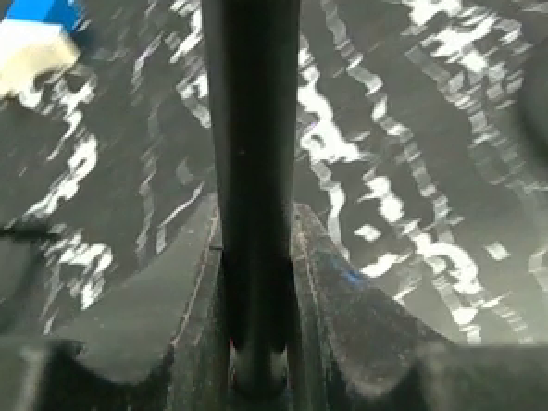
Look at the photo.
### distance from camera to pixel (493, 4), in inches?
About 18.1 inches.

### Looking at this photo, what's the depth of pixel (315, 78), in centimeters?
About 46.0 centimeters.

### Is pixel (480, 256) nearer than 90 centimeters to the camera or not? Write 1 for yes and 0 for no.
1

